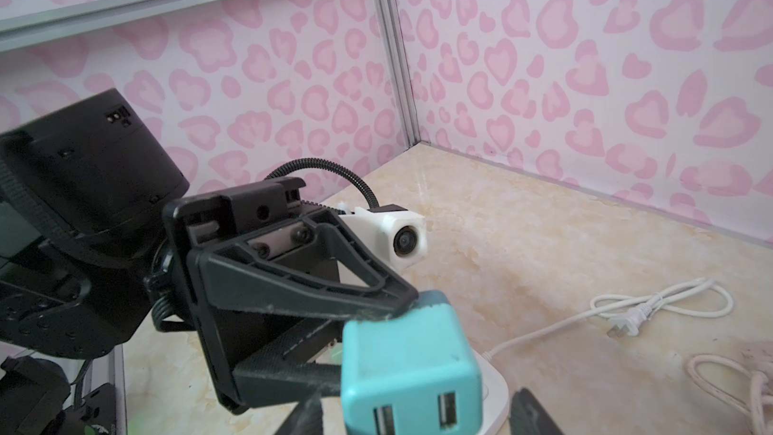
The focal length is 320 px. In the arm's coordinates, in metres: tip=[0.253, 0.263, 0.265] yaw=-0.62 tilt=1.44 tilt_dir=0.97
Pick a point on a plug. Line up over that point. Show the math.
Plug: at (409, 381)
Where the gripper would land: (412, 410)
Gap right in the picture: about 0.001 m
Gap up in the picture: about 0.002 m
Picture right, in the arm's axes = (cos(yaw), sin(yaw)) = (cos(-0.62), sin(-0.62)) = (0.814, -0.581)
Picture up, in the arm's axes = (-sin(yaw), cos(yaw)) = (0.581, 0.814)
Move = gap right * picture right + gap up * picture up = 0.001 * (0.814, -0.581) + 0.002 * (0.581, 0.814) = (0.002, 0.001) m
Target = tip + move = (0.253, 0.263) + (0.002, 0.001) = (0.255, 0.264) m
Length of the move = sqrt(0.002^2 + 0.001^2) = 0.002 m
Lined up already (within 0.02 m)? 0.002 < 0.02, so yes
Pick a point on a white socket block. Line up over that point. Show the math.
White socket block: at (493, 400)
Where the gripper would land: (412, 410)
Gap right in the picture: about 0.039 m
Gap up in the picture: about 0.115 m
Picture right, in the arm's axes = (cos(yaw), sin(yaw)) = (cos(-0.62), sin(-0.62)) = (0.814, -0.581)
Picture up, in the arm's axes = (-sin(yaw), cos(yaw)) = (0.581, 0.814)
Move = gap right * picture right + gap up * picture up = 0.039 * (0.814, -0.581) + 0.115 * (0.581, 0.814) = (0.099, 0.071) m
Target = tip + move = (0.253, 0.263) + (0.099, 0.071) = (0.352, 0.334) m
Length of the move = sqrt(0.099^2 + 0.071^2) = 0.122 m
Lined up already (within 0.02 m)? 0.122 >= 0.02, so no
